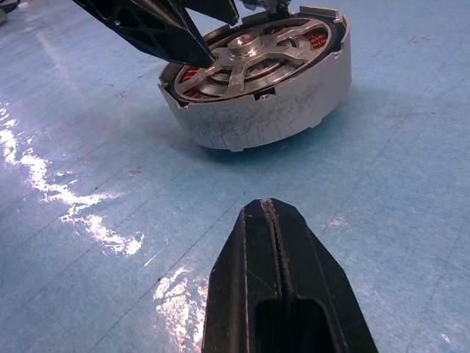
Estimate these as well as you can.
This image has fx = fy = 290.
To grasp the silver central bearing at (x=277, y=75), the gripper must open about 8.4 cm.
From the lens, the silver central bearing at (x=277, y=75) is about 12.8 cm away.
